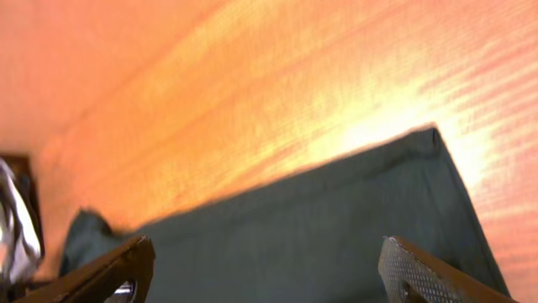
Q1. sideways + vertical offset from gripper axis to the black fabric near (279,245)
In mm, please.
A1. 12 mm to the right; 134 mm down

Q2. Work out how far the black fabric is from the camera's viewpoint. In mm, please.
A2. 280 mm

